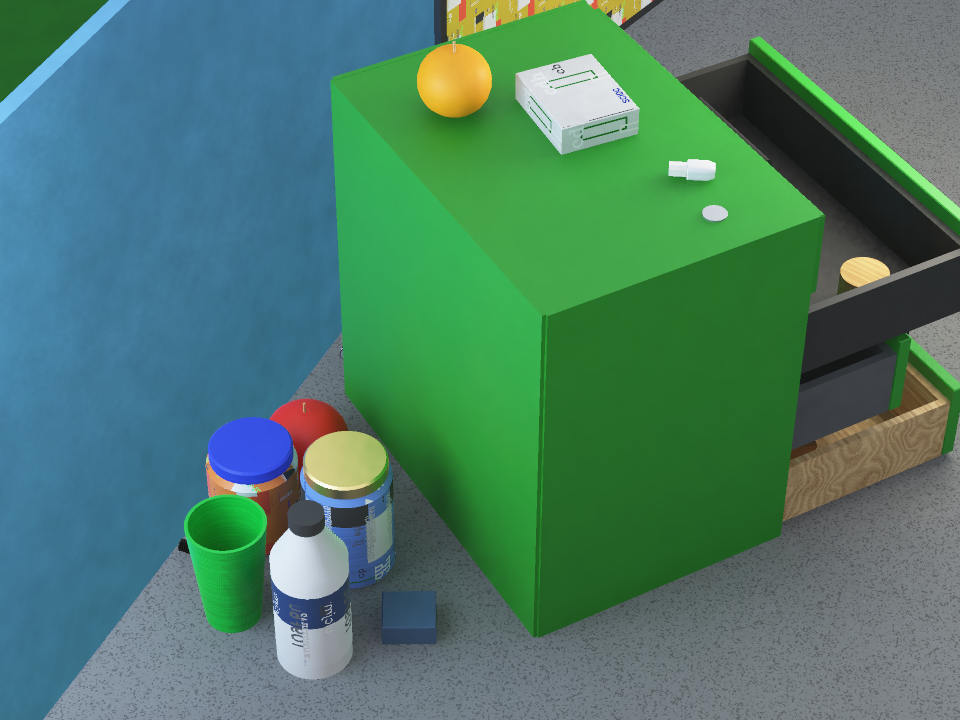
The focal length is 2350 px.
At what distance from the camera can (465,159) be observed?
76.59 inches

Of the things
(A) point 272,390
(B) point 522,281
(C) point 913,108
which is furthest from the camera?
(A) point 272,390

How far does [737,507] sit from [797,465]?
7.1 cm

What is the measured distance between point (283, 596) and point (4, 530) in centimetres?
72.6

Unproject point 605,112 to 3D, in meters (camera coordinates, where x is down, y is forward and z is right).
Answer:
(-0.205, 1.950, 0.104)

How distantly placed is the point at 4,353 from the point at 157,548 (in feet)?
1.823

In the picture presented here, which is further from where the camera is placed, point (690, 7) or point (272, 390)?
point (272, 390)

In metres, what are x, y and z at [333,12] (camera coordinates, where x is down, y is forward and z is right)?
(-0.442, 2.992, -0.186)

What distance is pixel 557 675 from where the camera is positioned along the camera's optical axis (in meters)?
2.004

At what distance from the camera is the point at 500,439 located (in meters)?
1.953

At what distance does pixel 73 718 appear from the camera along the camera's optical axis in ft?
6.453

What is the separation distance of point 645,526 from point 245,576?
0.344m

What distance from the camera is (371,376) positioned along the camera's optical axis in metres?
2.188

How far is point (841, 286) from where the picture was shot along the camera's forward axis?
2.058 meters

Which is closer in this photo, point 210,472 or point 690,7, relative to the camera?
point 210,472

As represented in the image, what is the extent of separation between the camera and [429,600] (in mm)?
2038

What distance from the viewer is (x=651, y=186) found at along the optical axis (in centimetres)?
191.8
